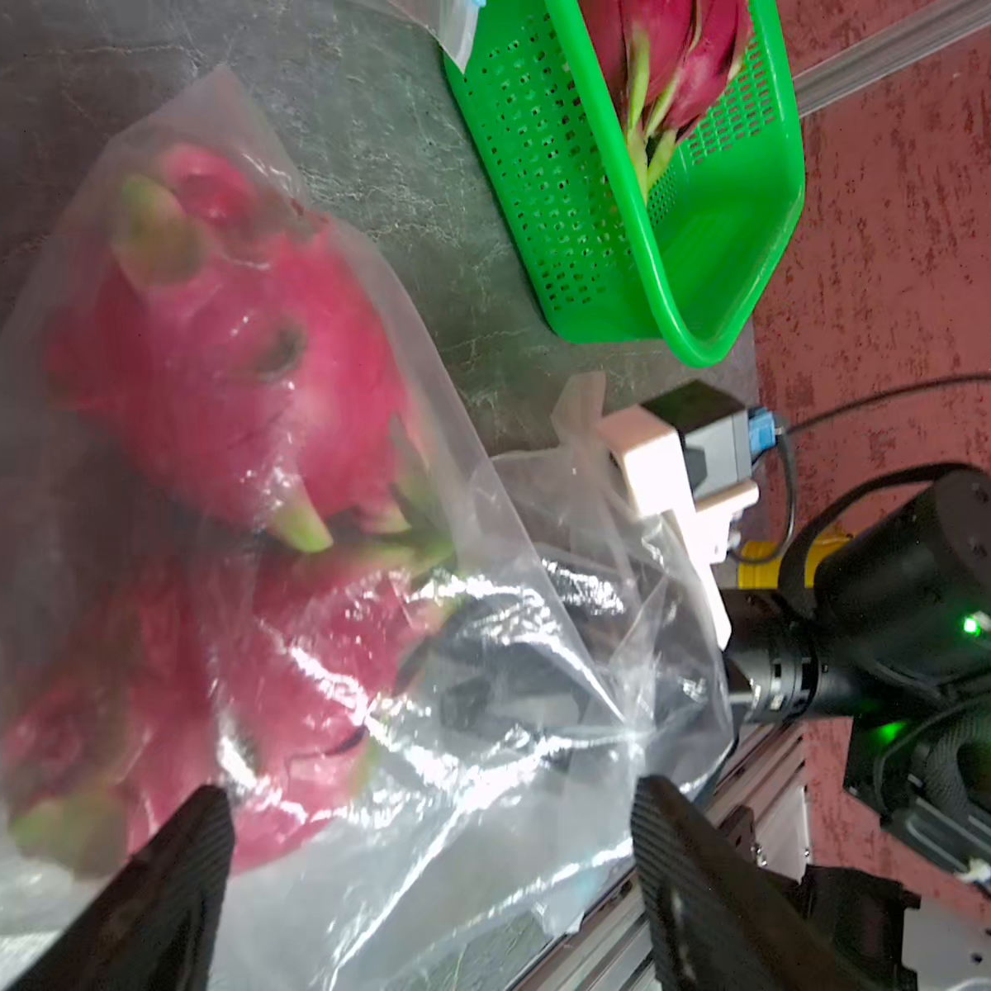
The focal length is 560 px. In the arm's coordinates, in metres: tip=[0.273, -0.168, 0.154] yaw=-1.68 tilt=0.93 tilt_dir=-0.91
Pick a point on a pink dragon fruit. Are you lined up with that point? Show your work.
Pink dragon fruit: at (276, 339)
Spot straight below the gripper: (155, 681)
Error right in the picture ≈ -0.014 m (measured in the arm's xy plane; from this camera angle, the point appears right of the landing spot)
Error up in the picture ≈ 0.084 m
Picture right, in the arm's axes = (cos(yaw), sin(yaw)) = (cos(-1.68), sin(-1.68)) = (-0.109, -0.994)
Picture up, in the arm's axes = (-sin(yaw), cos(yaw)) = (0.994, -0.109)
Move = error right * picture right + error up * picture up = -0.014 * (-0.109, -0.994) + 0.084 * (0.994, -0.109) = (0.085, 0.005) m
New position = tip + move = (0.273, -0.168) + (0.085, 0.005) = (0.358, -0.163) m
Length of the move = sqrt(0.085^2 + 0.005^2) = 0.085 m
Lined up (within 0.02 m)? 0.085 >= 0.02, so no
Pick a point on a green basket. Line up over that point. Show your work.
Green basket: at (639, 270)
Spot straight below the gripper: (155, 681)
Error right in the picture ≈ 0.194 m
Error up in the picture ≈ 0.178 m
Picture right, in the arm's axes = (cos(yaw), sin(yaw)) = (cos(-1.68), sin(-1.68)) = (-0.109, -0.994)
Picture up, in the arm's axes = (-sin(yaw), cos(yaw)) = (0.994, -0.109)
Move = error right * picture right + error up * picture up = 0.194 * (-0.109, -0.994) + 0.178 * (0.994, -0.109) = (0.156, -0.212) m
New position = tip + move = (0.273, -0.168) + (0.156, -0.212) = (0.429, -0.380) m
Length of the move = sqrt(0.156^2 + (-0.212)^2) = 0.263 m
Lined up before moving (within 0.02 m)? 0.263 >= 0.02, so no
